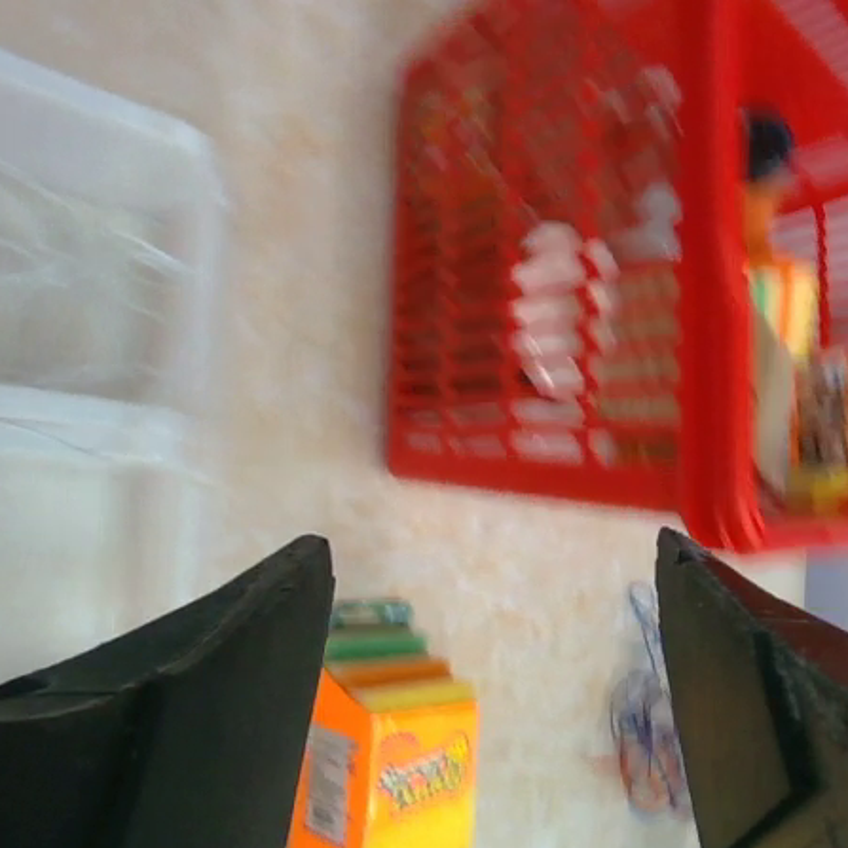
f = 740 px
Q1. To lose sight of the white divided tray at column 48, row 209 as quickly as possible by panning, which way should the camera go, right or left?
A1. right

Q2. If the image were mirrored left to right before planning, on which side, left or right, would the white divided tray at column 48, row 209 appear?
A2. right

